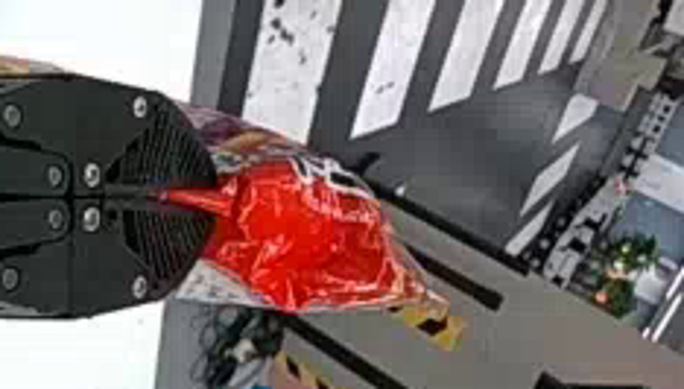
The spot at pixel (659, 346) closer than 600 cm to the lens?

yes

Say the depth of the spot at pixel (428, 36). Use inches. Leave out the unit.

113.0

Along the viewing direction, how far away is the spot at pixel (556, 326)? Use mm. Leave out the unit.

2738

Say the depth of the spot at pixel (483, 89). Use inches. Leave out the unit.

152.3

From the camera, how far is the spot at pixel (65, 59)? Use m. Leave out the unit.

0.551

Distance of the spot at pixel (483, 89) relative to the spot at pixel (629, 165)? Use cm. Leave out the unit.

1051.5

